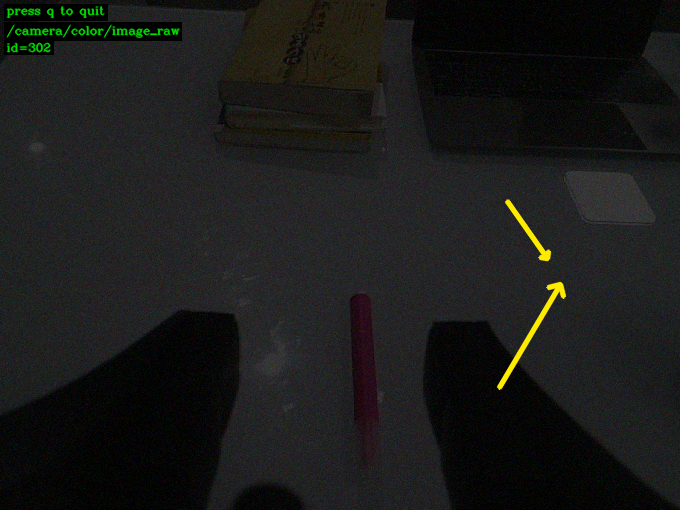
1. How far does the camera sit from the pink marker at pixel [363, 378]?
Approx. 0.334 meters.
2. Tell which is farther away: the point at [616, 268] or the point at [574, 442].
The point at [616, 268].
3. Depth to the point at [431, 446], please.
Approx. 0.320 meters.
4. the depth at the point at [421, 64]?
Approx. 0.635 meters.
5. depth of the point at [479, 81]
Approx. 0.612 meters.
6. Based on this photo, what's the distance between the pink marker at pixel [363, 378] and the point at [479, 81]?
Approx. 0.414 meters.
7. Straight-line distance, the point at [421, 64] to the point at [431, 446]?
Approx. 0.461 meters.
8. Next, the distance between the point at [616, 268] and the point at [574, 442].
Approx. 0.403 meters.
